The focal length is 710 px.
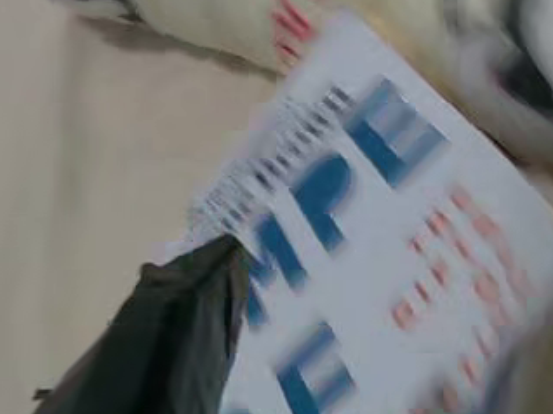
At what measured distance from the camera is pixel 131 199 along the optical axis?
346mm

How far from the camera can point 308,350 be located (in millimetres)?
198

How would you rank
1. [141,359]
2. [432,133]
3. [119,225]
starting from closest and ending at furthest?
[141,359] < [432,133] < [119,225]

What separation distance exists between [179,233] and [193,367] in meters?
0.224

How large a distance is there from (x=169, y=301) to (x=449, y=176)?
0.121 m

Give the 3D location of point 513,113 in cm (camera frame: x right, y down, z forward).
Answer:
(7.0, -2.7, 20.1)

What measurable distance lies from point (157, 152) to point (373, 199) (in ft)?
0.573

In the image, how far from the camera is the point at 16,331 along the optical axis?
0.330m

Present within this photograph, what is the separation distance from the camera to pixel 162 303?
8.5cm

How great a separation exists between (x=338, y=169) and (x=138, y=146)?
17.1 cm

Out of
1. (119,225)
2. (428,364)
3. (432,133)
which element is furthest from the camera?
(119,225)

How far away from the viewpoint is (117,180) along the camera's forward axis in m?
0.362

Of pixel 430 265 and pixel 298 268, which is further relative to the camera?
pixel 298 268

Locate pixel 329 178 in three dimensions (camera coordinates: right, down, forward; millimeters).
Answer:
(17, -9, 226)

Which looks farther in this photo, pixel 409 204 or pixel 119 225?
pixel 119 225

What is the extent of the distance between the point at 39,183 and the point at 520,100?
0.927 ft

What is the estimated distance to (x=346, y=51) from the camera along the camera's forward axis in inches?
9.67

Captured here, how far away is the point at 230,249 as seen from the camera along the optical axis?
0.103 meters

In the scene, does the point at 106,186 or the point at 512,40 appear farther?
the point at 106,186

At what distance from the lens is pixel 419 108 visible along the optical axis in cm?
20.9

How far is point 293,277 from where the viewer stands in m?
0.218

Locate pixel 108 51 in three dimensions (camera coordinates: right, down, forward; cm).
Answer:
(-10.2, -9.6, 45.3)

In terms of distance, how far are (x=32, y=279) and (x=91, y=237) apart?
0.033m
